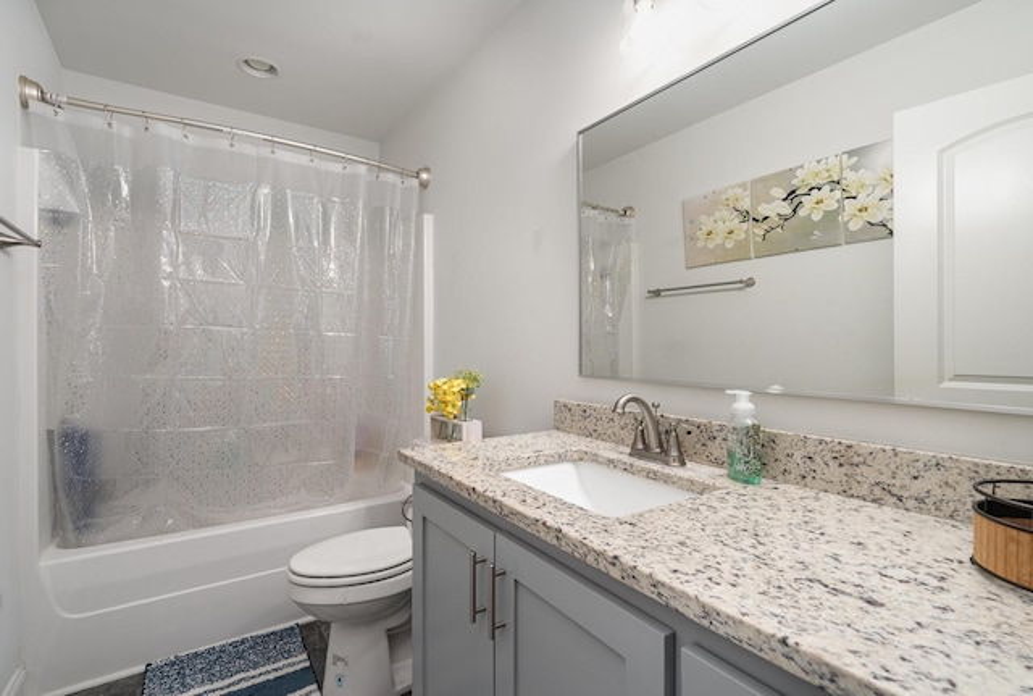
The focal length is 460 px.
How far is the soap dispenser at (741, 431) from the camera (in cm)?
94.0
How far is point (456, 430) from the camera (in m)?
1.732
